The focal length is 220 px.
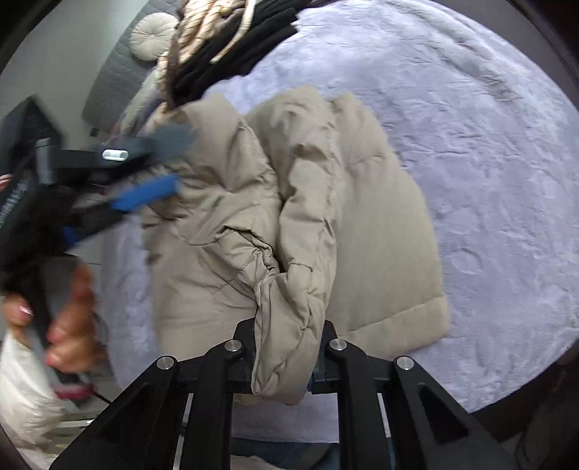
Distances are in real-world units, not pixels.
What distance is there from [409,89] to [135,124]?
1.584m

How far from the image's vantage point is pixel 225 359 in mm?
68

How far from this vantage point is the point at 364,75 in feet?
0.795

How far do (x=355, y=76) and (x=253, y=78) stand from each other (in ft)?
0.858

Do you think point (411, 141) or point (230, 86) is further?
point (230, 86)

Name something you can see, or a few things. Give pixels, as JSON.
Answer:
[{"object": "round cushion", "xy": [151, 34]}, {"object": "beige puffer jacket", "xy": [365, 217]}, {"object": "pale lilac bed cover", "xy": [488, 144]}]

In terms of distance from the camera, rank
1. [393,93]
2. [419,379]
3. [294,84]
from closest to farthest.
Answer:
[419,379], [393,93], [294,84]

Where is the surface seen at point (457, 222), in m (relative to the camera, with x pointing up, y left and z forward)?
(0.018, -0.155, 0.156)

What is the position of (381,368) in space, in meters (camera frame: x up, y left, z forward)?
(-0.045, -0.034, 0.065)

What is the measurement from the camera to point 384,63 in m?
0.223

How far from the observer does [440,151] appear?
17.4cm

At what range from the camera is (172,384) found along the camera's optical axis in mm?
55

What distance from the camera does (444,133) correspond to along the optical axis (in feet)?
0.566

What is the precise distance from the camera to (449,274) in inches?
6.03

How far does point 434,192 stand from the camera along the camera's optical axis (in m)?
0.174

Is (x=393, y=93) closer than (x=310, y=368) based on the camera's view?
No

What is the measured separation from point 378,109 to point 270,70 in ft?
0.956
